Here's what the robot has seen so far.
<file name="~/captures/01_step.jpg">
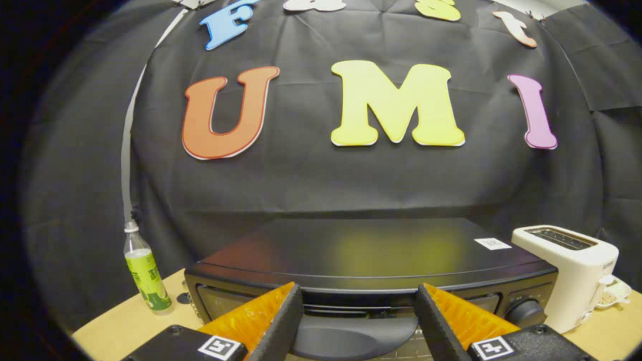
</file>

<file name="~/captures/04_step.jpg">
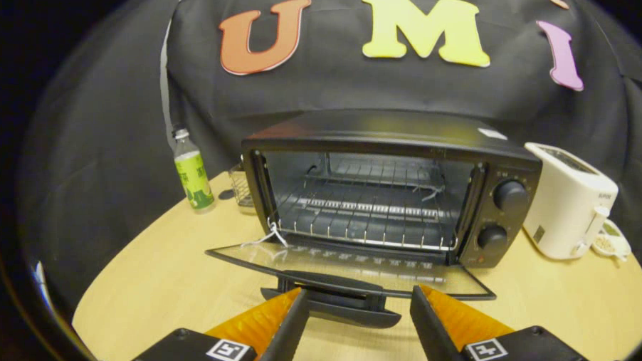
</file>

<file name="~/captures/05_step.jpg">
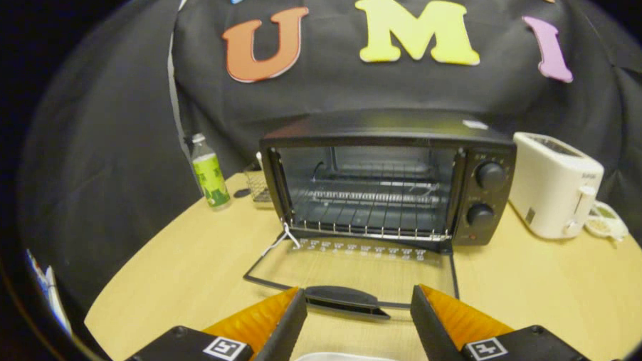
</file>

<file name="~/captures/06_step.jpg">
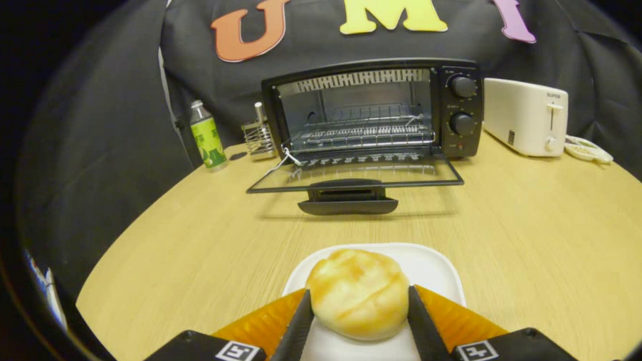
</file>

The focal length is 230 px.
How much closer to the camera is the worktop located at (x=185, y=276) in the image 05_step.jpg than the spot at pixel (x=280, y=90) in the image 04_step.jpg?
27 cm.
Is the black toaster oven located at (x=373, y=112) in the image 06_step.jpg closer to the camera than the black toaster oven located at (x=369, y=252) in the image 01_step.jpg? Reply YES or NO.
NO.
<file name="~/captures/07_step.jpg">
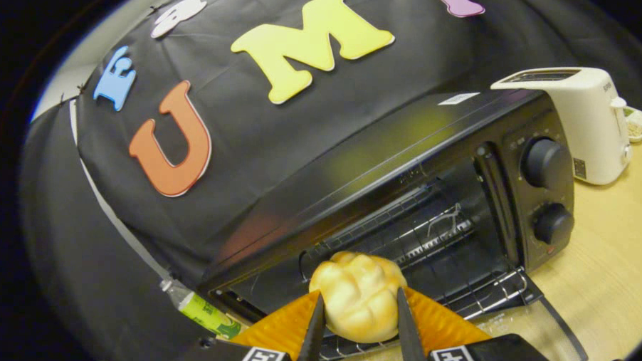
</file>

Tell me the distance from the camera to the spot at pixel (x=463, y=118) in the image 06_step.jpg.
27 cm.
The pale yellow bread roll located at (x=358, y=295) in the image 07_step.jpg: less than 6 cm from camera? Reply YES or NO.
NO.
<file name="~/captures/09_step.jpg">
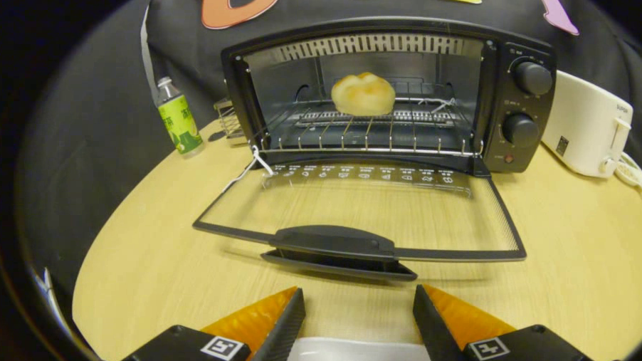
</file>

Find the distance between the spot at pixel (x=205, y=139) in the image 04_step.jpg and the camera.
73 cm.
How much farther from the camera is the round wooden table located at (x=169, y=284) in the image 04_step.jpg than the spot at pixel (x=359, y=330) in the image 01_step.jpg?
17 cm.
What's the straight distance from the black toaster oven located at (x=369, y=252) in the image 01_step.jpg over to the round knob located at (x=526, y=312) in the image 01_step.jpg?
16 cm.
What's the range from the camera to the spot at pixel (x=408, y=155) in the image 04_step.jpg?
21 cm.
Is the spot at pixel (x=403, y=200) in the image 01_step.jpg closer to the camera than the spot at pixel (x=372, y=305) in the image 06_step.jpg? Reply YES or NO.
NO.
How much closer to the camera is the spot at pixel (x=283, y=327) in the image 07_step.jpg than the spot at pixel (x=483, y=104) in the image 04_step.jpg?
38 cm.
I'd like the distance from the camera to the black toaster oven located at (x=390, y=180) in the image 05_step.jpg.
46 cm.
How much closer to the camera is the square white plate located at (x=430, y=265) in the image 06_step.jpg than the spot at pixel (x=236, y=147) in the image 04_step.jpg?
54 cm.
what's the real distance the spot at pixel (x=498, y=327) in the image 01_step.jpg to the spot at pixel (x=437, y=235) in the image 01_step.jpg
18 cm.
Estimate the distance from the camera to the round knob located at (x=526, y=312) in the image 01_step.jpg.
10 cm.
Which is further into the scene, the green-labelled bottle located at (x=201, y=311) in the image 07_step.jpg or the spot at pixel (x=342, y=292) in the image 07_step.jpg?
The green-labelled bottle located at (x=201, y=311) in the image 07_step.jpg.
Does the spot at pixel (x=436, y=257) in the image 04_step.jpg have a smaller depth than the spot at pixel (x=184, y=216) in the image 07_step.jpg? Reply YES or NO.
YES.
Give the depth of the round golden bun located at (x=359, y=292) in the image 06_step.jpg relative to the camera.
12 cm.
